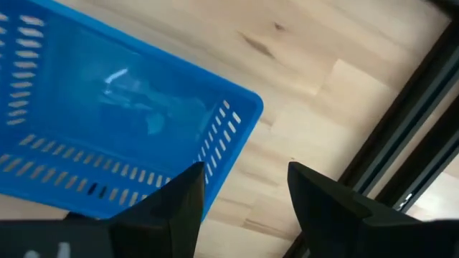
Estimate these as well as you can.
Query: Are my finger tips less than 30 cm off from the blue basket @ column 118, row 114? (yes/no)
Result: Yes
